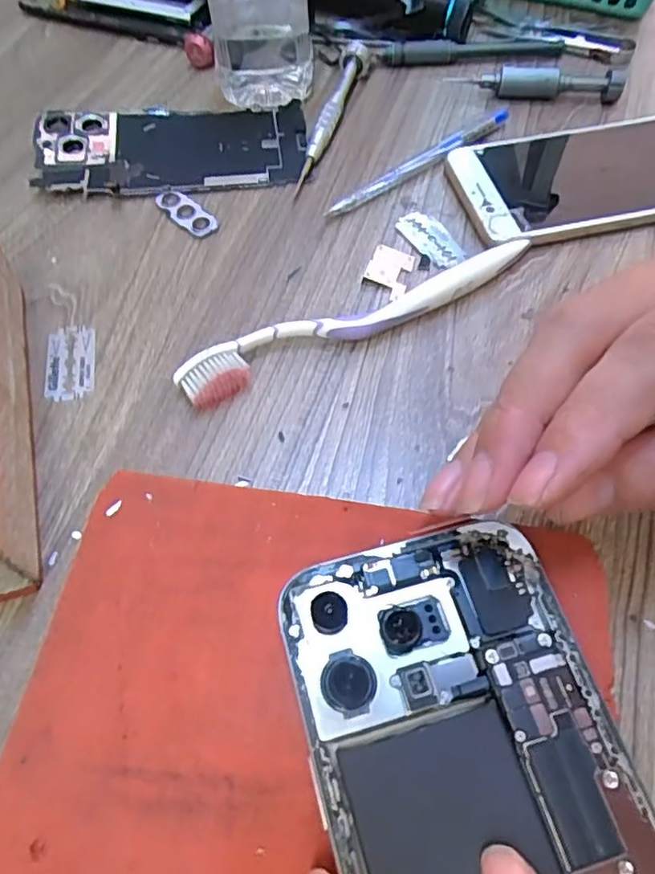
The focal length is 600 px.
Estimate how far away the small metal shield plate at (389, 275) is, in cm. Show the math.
Edges: (409, 254), (390, 300)
Actual size across the line of sight ≈ 2.5 cm
Apparent size = √((409 − 390)² + (300 − 254)²) = 50 px
Distance from the camera = focal length × actual size / apparent size = 600 × 2.5 / 50 = 30.0 cm
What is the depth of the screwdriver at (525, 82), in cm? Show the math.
Edges: (446, 80), (624, 89)
Actual size across the line of sight ≈ 11.0 cm
Apparent size = √((624 − 446)² + (89 − 80)²) = 178 px
Distance from the camera = focal length × actual size / apparent size = 600 × 11.0 / 178 = 37.1 cm
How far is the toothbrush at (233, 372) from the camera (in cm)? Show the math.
Edges: (180, 390), (528, 240)
Actual size across the line of sight ≈ 17.6 cm
Apparent size = √((528 − 180)² + (390 − 240)²) = 379 px
Distance from the camera = focal length × actual size / apparent size = 600 × 17.6 / 379 = 27.9 cm
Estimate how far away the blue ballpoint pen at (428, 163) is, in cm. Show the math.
Edges: (326, 216), (508, 114)
Actual size across the line of sight ≈ 11.7 cm
Apparent size = √((508 − 326)² + (216 − 114)²) = 209 px
Distance from the camera = focal length × actual size / apparent size = 600 × 11.7 / 209 = 33.6 cm
